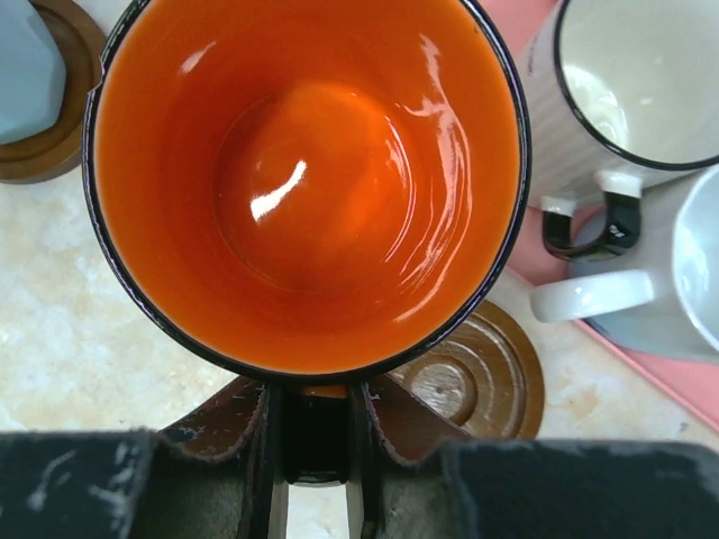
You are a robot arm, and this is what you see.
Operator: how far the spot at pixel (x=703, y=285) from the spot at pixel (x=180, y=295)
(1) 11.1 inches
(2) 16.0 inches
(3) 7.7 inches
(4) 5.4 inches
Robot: (1) 11.1 inches
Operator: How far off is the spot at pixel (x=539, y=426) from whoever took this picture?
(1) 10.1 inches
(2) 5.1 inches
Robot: (1) 10.1 inches
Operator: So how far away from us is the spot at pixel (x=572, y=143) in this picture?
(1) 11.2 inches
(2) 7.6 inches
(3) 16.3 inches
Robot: (2) 7.6 inches
